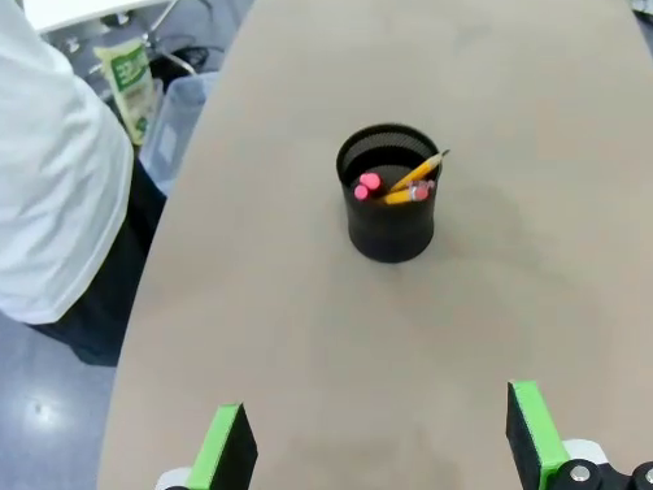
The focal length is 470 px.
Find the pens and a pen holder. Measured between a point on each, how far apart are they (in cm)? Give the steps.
Pens: pixel (403, 185), depth ≈ 35.6 cm
Pen holder: pixel (388, 217), depth ≈ 36.2 cm
Offset across the image ≈ 2.7 cm
Depth offset = 36.2 - 35.6 = 0.6 cm
Straight-line distance = sqrt(offset across the image^2 + depth offset^2) = sqrt(2.7^2 + 0.6^2) = 2.8 cm
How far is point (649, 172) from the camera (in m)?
0.46
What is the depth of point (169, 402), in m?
0.39
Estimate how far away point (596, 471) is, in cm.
9.8
